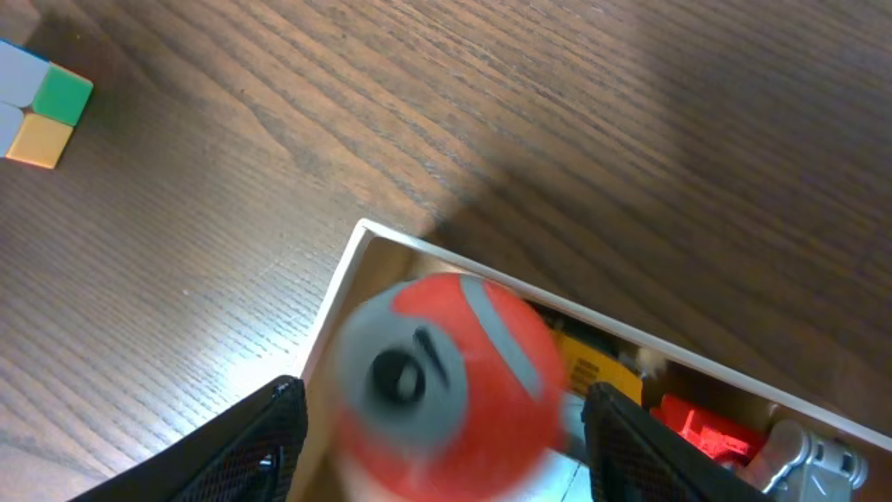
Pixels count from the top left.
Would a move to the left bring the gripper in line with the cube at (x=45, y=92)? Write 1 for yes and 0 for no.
1
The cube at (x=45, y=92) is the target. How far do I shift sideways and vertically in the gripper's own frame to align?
left: 0.187 meters / up: 0.050 meters
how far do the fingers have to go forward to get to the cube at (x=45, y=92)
0.149 meters
